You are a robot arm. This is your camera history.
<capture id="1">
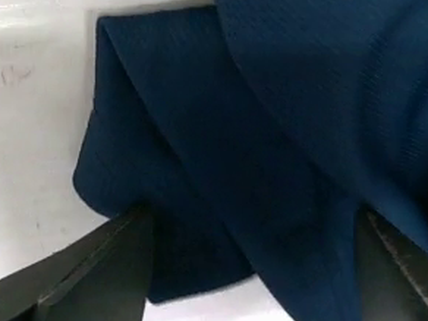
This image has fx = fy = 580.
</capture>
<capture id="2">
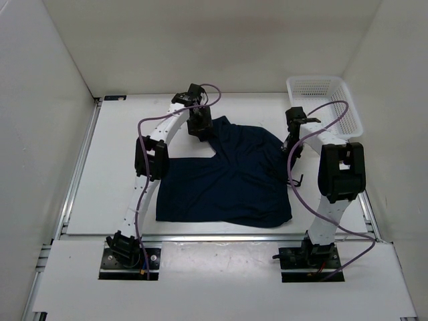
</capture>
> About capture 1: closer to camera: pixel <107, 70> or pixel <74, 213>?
Pixel <107, 70>
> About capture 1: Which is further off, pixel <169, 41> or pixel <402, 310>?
Pixel <169, 41>
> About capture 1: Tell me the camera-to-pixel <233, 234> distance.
About 14.8cm
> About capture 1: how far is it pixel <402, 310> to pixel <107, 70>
About 8.1cm
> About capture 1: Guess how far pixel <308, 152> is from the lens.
About 13.8cm
